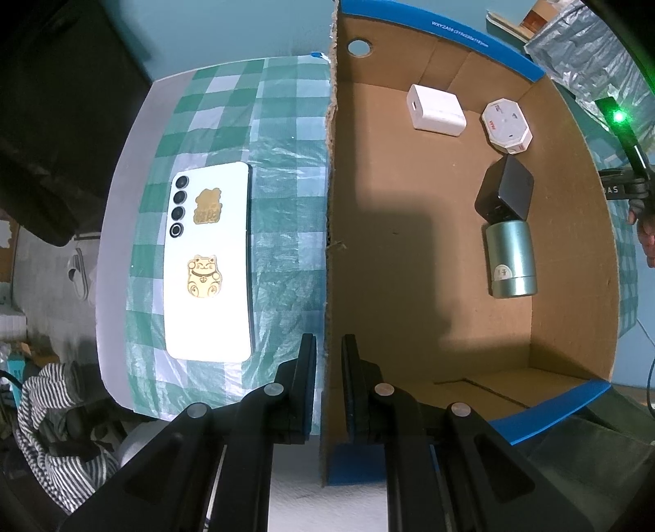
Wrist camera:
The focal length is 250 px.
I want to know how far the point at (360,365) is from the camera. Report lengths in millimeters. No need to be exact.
94 millimetres, roughly.
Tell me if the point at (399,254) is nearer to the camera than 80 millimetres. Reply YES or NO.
NO
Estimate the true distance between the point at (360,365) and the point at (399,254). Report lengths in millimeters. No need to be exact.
Around 119 millimetres.
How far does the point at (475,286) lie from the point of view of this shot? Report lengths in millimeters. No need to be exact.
Roughly 193 millimetres.
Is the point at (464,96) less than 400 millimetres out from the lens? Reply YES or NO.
YES
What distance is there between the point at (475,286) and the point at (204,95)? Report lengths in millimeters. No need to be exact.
Just about 339 millimetres.
